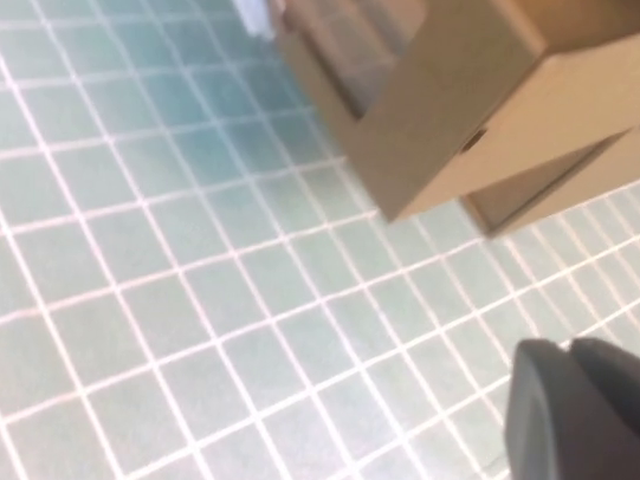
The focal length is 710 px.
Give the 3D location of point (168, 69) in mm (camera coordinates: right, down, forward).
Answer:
(-104, -118, 493)

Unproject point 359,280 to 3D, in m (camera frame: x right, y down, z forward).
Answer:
(0.026, 0.027, 0.473)

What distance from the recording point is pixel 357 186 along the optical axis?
0.521 meters

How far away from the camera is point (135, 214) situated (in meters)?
0.416

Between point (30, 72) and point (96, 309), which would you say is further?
point (30, 72)

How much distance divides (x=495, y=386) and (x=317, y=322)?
5.27 inches

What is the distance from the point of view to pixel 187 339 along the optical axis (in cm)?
38.9

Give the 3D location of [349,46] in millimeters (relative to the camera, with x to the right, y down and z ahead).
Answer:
(14, -92, 344)

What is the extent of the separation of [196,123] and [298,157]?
76 mm

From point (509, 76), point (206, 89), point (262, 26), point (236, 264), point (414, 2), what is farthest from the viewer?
point (206, 89)

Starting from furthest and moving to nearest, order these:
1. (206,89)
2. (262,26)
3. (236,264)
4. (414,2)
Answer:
(206,89) > (236,264) > (262,26) > (414,2)

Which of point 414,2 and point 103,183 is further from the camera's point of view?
point 103,183

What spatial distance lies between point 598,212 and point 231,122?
0.353 meters

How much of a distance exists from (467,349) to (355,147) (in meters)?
0.201

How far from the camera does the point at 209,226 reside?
438mm

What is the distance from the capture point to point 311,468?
1.259 feet

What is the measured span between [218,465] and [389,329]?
6.00 inches

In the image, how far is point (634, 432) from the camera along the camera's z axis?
8.5 cm

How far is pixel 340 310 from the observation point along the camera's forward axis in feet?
1.480

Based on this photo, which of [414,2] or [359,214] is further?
[359,214]

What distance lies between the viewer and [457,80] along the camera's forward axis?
0.280 metres

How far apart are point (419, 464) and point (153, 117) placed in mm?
272

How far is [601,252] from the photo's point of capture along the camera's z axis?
624 mm
